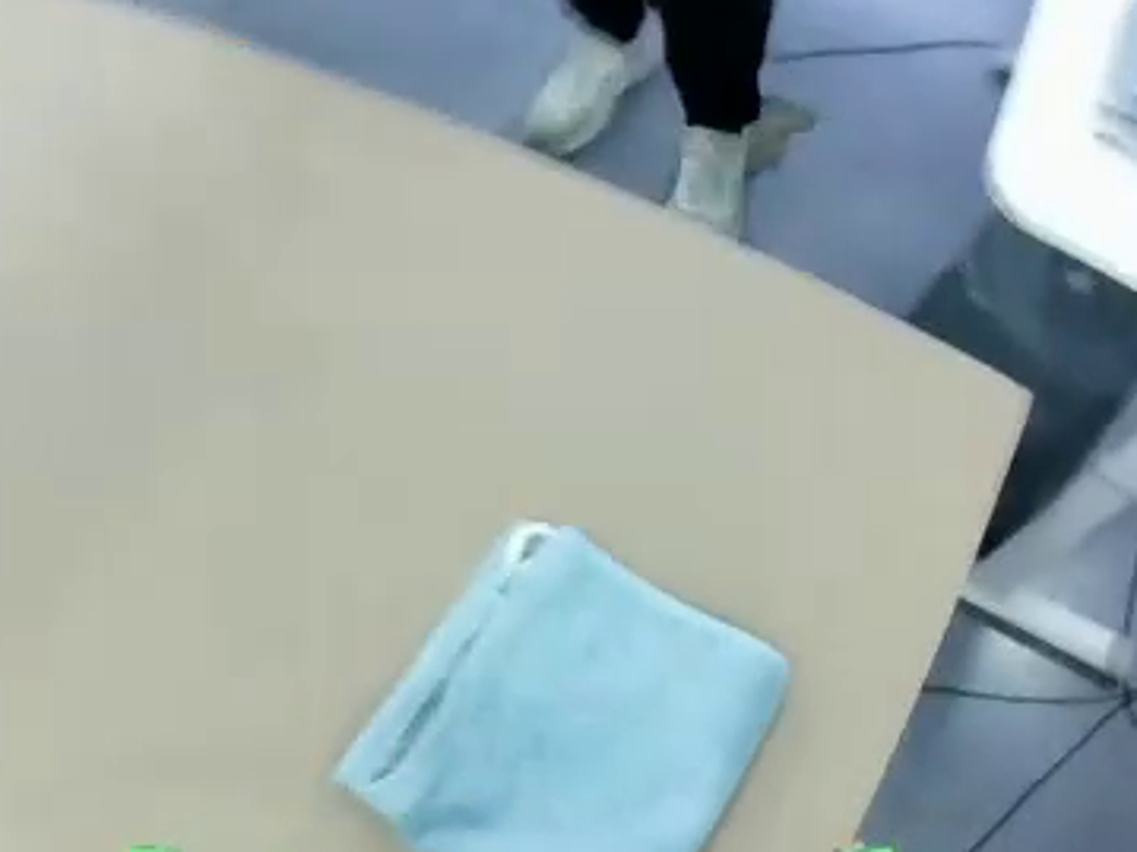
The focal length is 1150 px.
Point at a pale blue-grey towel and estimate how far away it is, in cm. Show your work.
Position in the image: (571, 742)
Opposite edges: (424, 643), (714, 825)
Size in pixels = sqrt((714 - 424)^2 + (825 - 643)^2) = 342 px
Actual size: about 18.3 cm
Distance = focal length * actual size / size in pixels = 1150 * 18.3 / 342 = 61.5 cm
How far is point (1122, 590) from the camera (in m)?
1.539
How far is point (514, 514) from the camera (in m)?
0.657
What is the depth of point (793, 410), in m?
0.675
